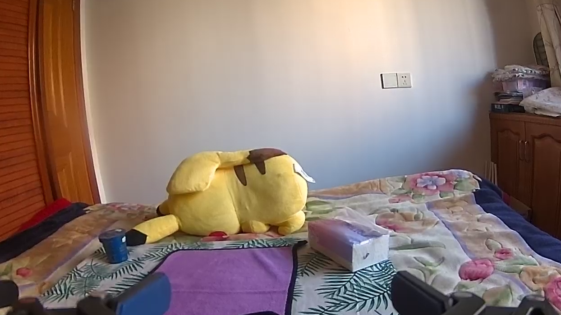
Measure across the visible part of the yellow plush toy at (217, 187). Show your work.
Physical span: about 21.5 cm
Opposite edges: (215, 152), (221, 231)
Span in the image = sqrt((221 - 215)^2 + (231 - 152)^2) = 79 px
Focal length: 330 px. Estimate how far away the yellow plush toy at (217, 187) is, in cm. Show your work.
Distance = focal length * physical span / span in the image = 330 * 21.5 / 79 = 89.8 cm
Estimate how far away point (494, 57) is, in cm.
157.7
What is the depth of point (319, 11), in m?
1.650
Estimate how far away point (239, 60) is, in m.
1.766
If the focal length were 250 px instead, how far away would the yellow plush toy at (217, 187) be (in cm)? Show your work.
Distance = focal length * physical span / span in the image = 250 * 21.5 / 79 = 68.0 cm
